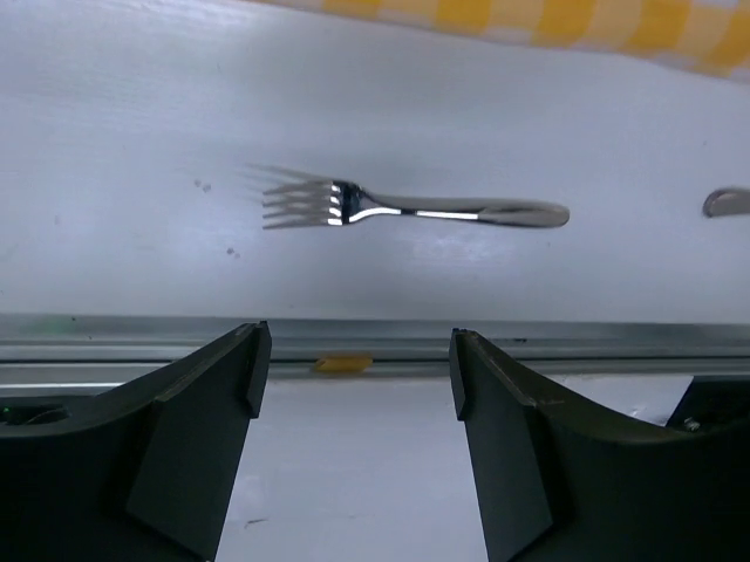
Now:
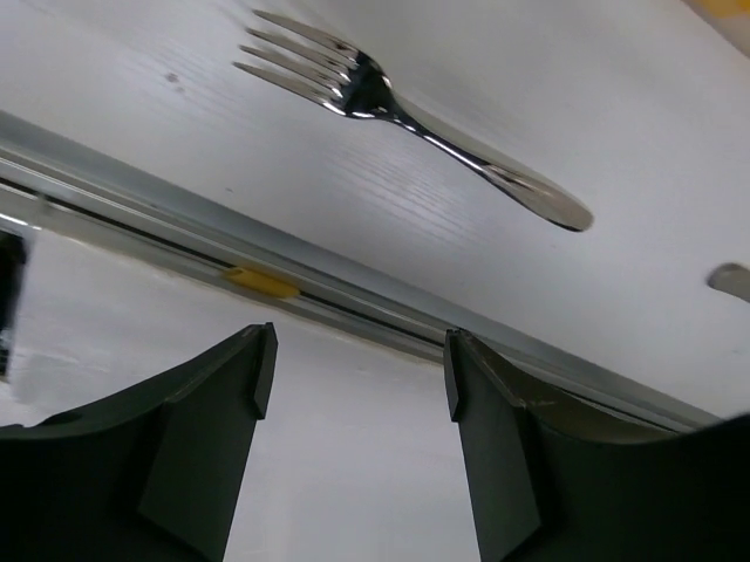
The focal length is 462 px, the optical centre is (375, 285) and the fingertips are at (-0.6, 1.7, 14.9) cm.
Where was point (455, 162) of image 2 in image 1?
[438, 220]
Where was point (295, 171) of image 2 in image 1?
[330, 275]
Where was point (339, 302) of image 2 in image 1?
[406, 357]
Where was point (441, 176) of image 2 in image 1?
[433, 233]
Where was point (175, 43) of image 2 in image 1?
[225, 231]
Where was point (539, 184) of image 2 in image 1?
[511, 205]
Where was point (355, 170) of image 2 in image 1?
[370, 256]
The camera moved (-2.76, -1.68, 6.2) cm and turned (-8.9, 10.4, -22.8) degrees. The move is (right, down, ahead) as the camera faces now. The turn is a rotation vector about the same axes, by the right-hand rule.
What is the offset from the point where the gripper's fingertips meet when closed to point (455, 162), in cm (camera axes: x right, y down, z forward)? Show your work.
Match in image 1: (438, 220)
Lens distortion: small
Without the rotation = (438, 220) rotated by (8.9, -10.4, 22.8) degrees = (391, 162)
Parallax in x = 391 - 455 = -64 px
Pixels from centre = 391 - 375 = 16 px
Depth = (focal length * move right - pixels from centre * move ahead) / parallax = (462 * (-2.76) - 16 * 6.2) / (-64) = (-1275.12 - 99.2) / (-64) = -1374.32 / (-64) = 21.5 cm
Right of the camera = (x - centre x) * depth / focal length = (455 - 375) * 21.5 / 462 = 3.7 cm
Down from the camera = (y - centre y) * depth / focal length = (162 - 285) * 21.5 / 462 = -5.7 cm
From the fingertips = (right, down, depth) - fingertips = (3.7, -5.7, 21.5) - (-0.6, 1.7, 14.9) = (4.3, -7.4, 6.6) cm
Would closing now pinch that exact spot? no
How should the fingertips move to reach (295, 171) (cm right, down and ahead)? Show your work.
Match in image 1: (330, 275)
Lens distortion: small
Without the rotation = (330, 275) rotated by (8.9, -10.4, 22.8) degrees = (266, 168)
Parallax in x = 266 - 295 = -29 px
Pixels from centre = 266 - 375 = -109 px
Depth = (focal length * move right - pixels from centre * move ahead) / parallax = (462 * (-2.76) - (-109) * 6.2) / (-29) = (-1275.12 - (-675.8)) / (-29) = -599.32 / (-29) = 20.7 cm
Right of the camera = (x - centre x) * depth / focal length = (295 - 375) * 20.7 / 462 = -3.6 cm
Down from the camera = (y - centre y) * depth / focal length = (171 - 285) * 20.7 / 462 = -5.1 cm
From the fingertips = (right, down, depth) - fingertips = (-3.6, -5.1, 20.7) - (-0.6, 1.7, 14.9) = (-3.0, -6.8, 5.8) cm
Would closing now pinch that exact spot? no
